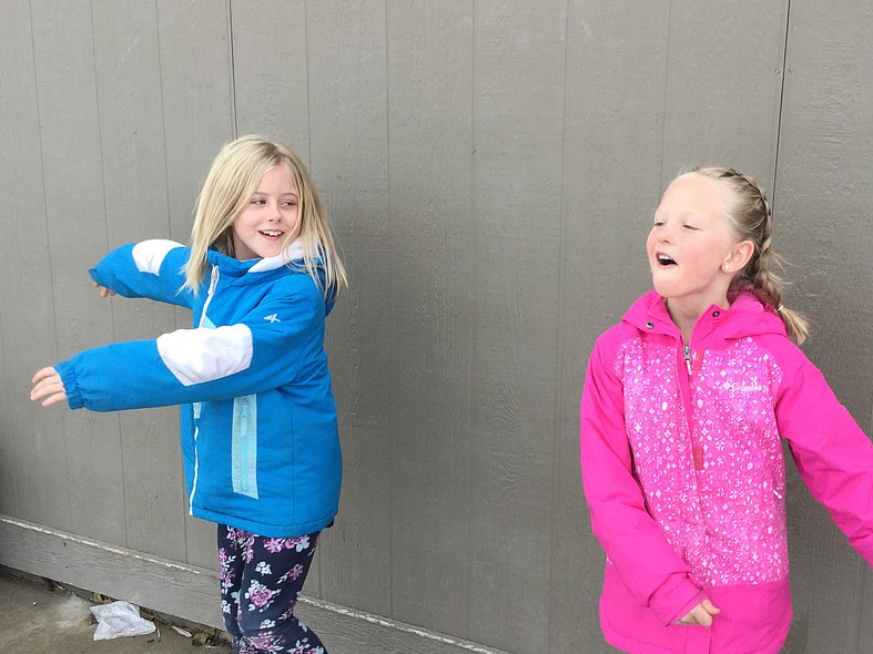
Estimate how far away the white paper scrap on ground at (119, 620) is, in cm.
376.8
